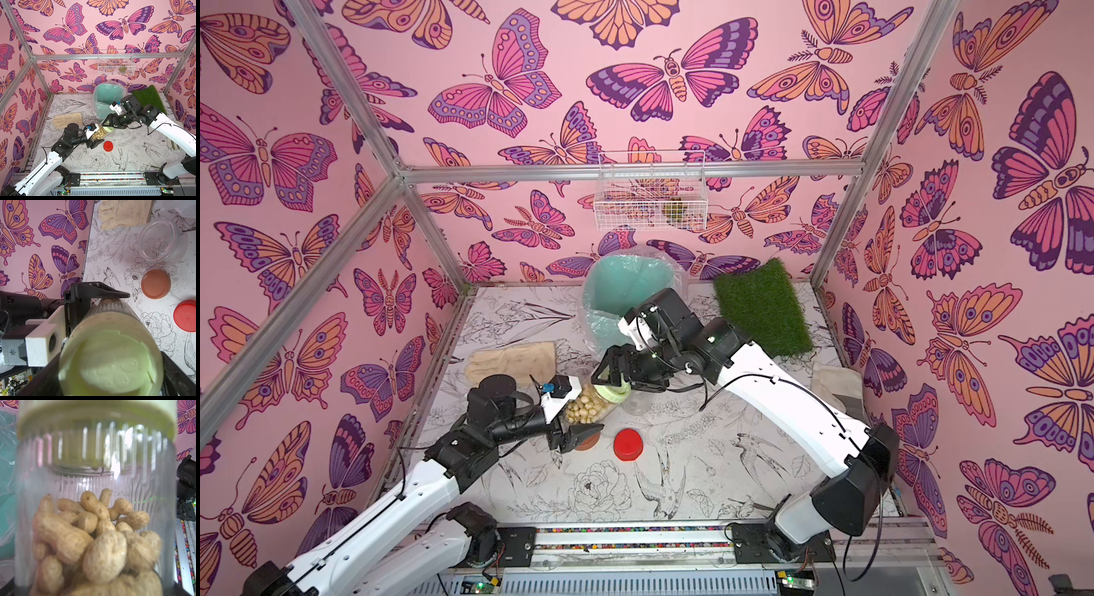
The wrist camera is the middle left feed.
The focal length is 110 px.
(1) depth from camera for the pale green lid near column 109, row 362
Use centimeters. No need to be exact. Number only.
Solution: 8
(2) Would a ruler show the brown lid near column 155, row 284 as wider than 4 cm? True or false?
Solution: true
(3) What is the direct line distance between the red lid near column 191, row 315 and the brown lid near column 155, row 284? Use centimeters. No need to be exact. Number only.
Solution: 11
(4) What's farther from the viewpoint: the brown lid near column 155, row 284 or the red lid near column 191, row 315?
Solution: brown lid
